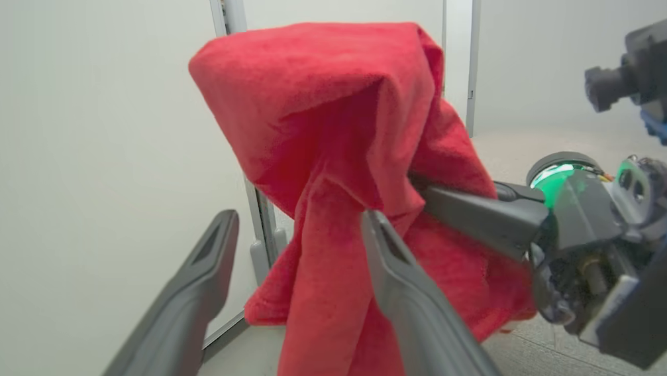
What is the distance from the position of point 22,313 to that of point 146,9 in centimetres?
52.6

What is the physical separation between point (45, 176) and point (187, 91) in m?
0.274

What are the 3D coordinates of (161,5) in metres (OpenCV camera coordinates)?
(-0.295, -0.314, 0.536)

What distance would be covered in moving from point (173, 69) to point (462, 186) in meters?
0.585

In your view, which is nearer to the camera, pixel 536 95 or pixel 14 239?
pixel 14 239

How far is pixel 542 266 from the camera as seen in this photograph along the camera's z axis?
0.459ft

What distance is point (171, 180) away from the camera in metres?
0.604

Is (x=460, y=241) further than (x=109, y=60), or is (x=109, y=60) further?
(x=109, y=60)

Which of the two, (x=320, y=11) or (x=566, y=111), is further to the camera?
(x=566, y=111)

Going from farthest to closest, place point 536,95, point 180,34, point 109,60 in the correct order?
point 536,95, point 180,34, point 109,60

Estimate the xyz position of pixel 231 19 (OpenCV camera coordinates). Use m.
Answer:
(-0.207, -0.343, 0.650)

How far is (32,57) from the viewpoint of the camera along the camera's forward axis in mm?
412

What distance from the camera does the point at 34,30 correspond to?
408 mm

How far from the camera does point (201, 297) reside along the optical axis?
0.246 ft

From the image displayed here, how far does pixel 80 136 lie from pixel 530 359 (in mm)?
672

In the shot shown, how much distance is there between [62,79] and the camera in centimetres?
44.4

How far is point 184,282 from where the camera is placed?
76 mm

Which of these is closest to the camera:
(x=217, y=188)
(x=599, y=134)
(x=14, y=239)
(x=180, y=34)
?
(x=14, y=239)

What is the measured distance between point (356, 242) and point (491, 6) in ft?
4.082

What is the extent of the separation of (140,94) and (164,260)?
31.7 cm

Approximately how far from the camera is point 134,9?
19.89 inches

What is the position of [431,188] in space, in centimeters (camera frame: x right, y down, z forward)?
(4.8, 0.0, 16.2)

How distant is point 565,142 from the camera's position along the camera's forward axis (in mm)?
905
